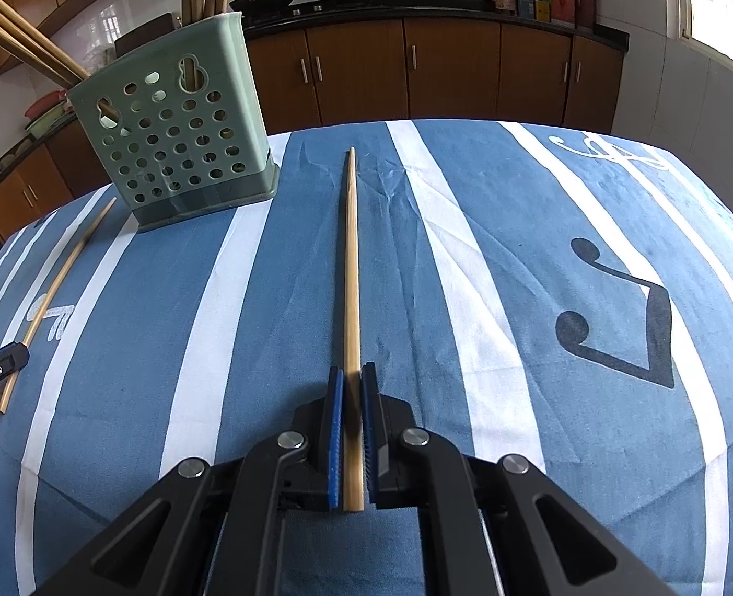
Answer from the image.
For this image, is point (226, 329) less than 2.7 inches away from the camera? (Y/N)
N.

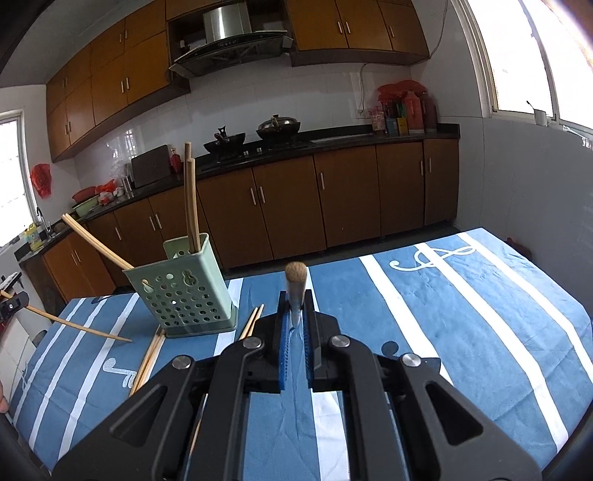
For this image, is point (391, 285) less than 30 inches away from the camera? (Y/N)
Y.

